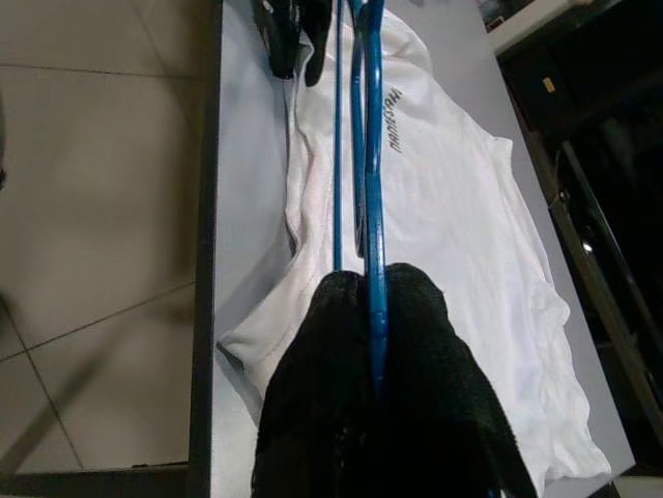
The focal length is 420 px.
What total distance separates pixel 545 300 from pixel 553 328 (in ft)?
0.124

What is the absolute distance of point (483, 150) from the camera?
584 millimetres

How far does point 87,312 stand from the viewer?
2.724 ft

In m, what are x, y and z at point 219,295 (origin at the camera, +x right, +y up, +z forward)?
(-0.054, -0.025, 0.201)

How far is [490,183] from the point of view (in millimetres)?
558

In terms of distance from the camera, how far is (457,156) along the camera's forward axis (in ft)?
1.649

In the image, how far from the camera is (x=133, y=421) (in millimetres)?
814

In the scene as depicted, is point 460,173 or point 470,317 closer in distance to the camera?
point 470,317

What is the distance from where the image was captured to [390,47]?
0.419 m

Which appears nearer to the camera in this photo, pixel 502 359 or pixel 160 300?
pixel 502 359

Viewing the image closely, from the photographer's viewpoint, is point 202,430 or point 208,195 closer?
point 202,430

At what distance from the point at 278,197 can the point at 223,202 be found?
0.124 feet

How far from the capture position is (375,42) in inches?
3.39

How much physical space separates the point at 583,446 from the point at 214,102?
0.516m

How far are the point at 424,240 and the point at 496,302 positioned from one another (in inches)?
5.20

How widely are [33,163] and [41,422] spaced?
498mm

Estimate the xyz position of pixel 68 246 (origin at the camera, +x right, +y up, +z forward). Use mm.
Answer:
(-530, -6, 846)

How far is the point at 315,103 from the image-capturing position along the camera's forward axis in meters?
0.299

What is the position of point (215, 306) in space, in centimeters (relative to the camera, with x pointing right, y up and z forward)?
(-5.5, -3.0, 19.9)

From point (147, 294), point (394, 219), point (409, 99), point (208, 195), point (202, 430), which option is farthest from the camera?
point (147, 294)

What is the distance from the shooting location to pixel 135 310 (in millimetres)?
890

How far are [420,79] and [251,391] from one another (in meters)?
0.390

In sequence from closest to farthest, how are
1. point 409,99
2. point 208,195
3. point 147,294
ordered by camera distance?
point 208,195 < point 409,99 < point 147,294
